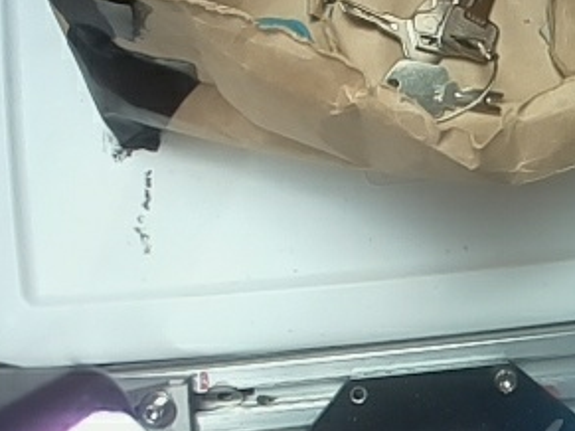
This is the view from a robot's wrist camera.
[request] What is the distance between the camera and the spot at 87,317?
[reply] 0.30 metres.
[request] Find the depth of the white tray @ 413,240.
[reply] 0.28 metres.
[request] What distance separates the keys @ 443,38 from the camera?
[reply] 0.27 metres.
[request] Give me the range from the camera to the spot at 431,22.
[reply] 0.28 metres.
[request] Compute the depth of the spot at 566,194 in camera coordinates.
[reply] 0.27 metres.
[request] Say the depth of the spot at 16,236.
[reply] 0.30 metres.
